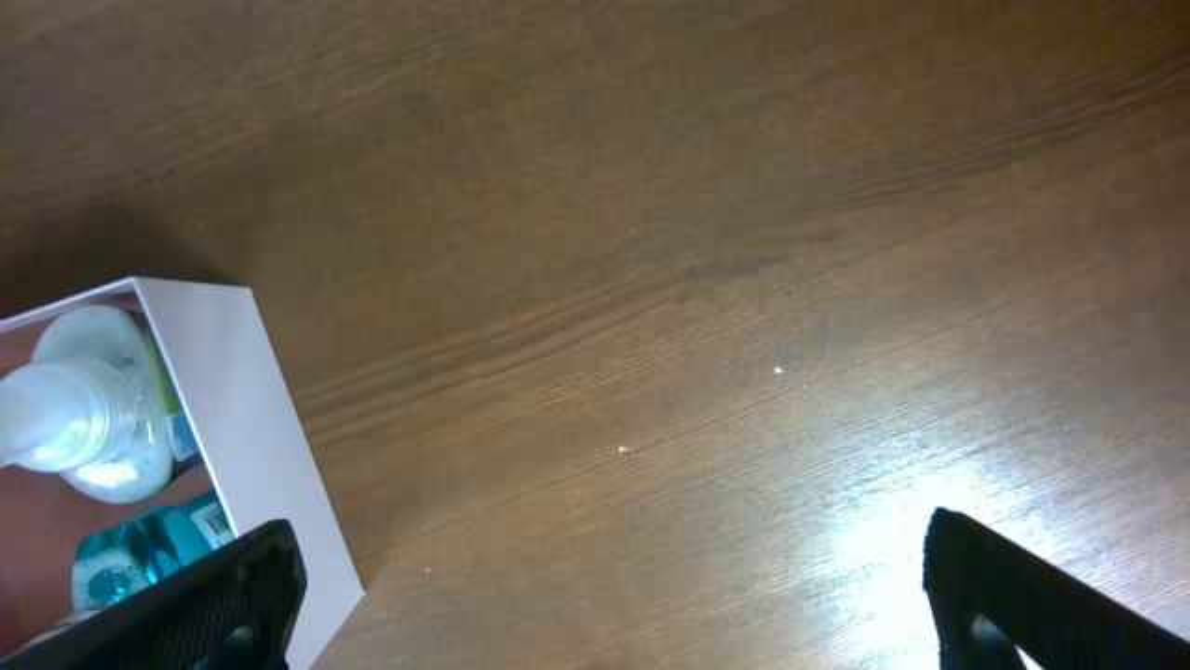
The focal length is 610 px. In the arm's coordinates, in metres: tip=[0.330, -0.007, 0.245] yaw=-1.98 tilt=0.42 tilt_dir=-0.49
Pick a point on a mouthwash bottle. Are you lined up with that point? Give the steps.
Mouthwash bottle: pixel (131, 555)
Going straight down, the gripper lands at: (574, 388)
Gap right in the picture: about -0.171 m
Gap up in the picture: about -0.055 m
Picture right, in the arm's axes = (cos(yaw), sin(yaw)) = (cos(-1.98), sin(-1.98)) = (-0.398, -0.917)
Picture up, in the arm's axes = (-sin(yaw), cos(yaw)) = (0.917, -0.398)
Move = gap right * picture right + gap up * picture up = -0.171 * (-0.398, -0.917) + (-0.055) * (0.917, -0.398) = (0.018, 0.179) m
Goal = tip + move = (0.330, -0.007) + (0.018, 0.179) = (0.348, 0.172) m
Distance to move = sqrt(0.018^2 + 0.179^2) = 0.180 m
Lined up (within 0.02 m)? 0.180 >= 0.02, so no
